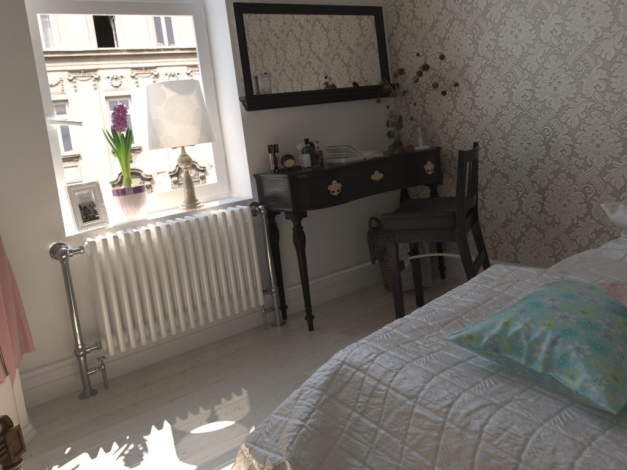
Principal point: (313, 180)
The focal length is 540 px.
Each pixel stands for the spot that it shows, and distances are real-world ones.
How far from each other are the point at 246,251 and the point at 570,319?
1.91 metres

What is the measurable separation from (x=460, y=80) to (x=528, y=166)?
628 mm

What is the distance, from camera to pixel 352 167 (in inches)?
112

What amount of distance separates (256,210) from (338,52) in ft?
3.66

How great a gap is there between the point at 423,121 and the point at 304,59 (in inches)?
33.2

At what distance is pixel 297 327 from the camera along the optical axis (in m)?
2.85

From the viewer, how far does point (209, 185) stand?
305 cm

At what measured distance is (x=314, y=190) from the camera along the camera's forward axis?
267cm

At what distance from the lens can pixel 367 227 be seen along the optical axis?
341 cm

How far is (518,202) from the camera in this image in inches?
114

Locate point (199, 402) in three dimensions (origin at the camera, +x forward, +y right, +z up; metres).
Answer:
(2.17, -0.46, -0.90)

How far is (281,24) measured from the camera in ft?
9.91

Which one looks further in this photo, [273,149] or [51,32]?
[273,149]

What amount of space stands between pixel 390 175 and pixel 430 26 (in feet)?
3.07

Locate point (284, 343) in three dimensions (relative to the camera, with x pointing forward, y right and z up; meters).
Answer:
(2.66, -0.14, -0.80)

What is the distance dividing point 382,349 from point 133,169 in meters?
1.95

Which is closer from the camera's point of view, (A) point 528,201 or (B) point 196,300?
(B) point 196,300

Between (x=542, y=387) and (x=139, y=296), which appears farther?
(x=139, y=296)

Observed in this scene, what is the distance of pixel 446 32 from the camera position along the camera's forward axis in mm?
3092

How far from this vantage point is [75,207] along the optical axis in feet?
8.06

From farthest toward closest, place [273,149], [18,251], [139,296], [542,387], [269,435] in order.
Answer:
[273,149]
[139,296]
[18,251]
[269,435]
[542,387]

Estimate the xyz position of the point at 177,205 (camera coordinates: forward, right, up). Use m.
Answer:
(2.97, -0.75, -0.14)

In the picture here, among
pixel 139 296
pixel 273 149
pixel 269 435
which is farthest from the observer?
pixel 273 149
